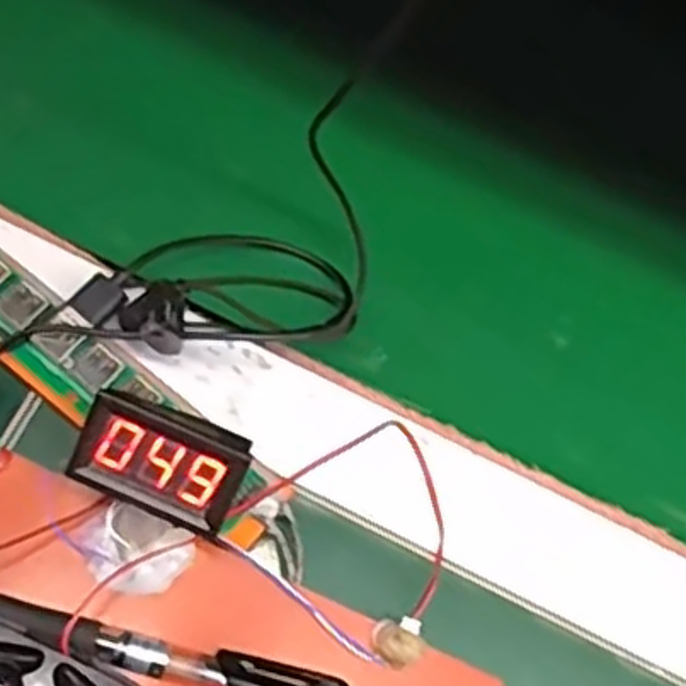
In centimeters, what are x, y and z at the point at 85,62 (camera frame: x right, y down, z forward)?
(-9.9, -10.7, 40.9)

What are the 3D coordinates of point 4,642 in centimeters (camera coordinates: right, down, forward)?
(-9.8, 8.7, 29.3)

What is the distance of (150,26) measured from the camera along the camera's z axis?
0.421 m

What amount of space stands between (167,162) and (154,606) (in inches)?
6.57

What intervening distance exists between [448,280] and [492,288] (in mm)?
18

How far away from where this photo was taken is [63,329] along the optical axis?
349 mm

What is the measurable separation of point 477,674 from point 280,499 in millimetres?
85

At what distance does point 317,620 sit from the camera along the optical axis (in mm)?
327

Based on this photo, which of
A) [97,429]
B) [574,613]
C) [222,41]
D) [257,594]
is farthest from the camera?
[222,41]

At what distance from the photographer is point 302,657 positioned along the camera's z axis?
32.4cm

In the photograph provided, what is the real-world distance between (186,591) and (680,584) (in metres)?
0.173

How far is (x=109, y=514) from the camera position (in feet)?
1.080

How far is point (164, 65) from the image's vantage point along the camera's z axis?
16.35 inches

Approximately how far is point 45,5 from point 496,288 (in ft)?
0.670

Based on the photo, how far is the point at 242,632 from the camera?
1.067 feet

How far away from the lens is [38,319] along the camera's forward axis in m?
0.351

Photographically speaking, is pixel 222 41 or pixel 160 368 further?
pixel 222 41

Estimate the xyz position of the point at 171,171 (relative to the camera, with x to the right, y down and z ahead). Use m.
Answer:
(-0.065, -0.064, 0.397)

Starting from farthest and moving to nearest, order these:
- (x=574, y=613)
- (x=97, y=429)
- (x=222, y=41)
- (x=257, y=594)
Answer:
(x=222, y=41) → (x=574, y=613) → (x=257, y=594) → (x=97, y=429)

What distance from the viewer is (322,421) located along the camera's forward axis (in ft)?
1.204

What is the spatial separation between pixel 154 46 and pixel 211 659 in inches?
9.32

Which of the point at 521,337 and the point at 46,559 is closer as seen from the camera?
the point at 46,559

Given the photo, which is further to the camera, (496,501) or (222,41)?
(222,41)
